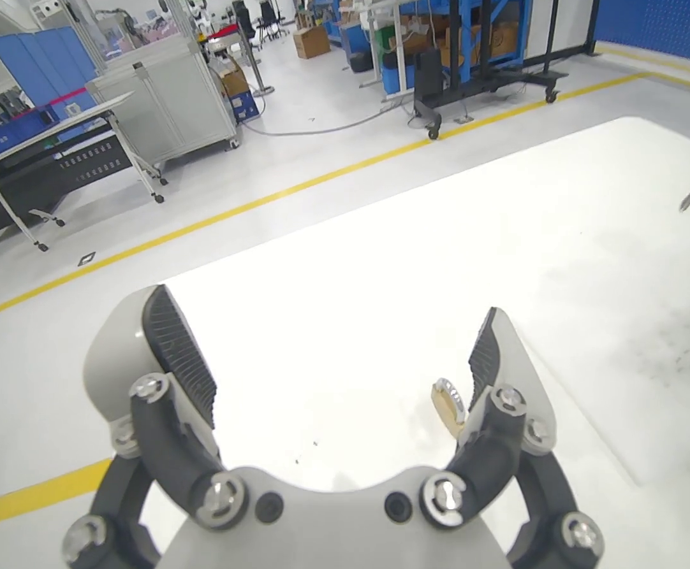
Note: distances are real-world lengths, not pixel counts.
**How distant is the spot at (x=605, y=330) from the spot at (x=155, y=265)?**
That's roughly 2101 mm.

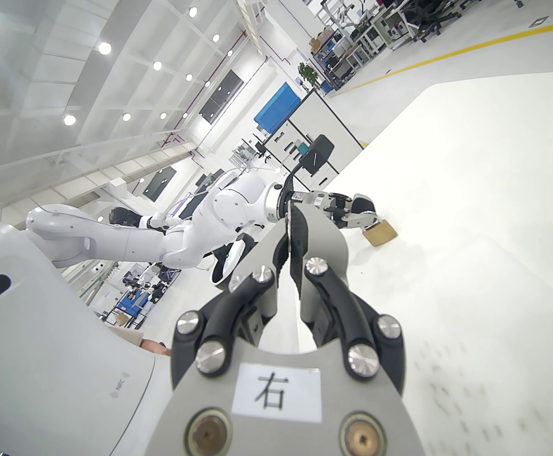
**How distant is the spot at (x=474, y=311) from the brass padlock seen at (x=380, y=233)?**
That's roughly 164 mm.

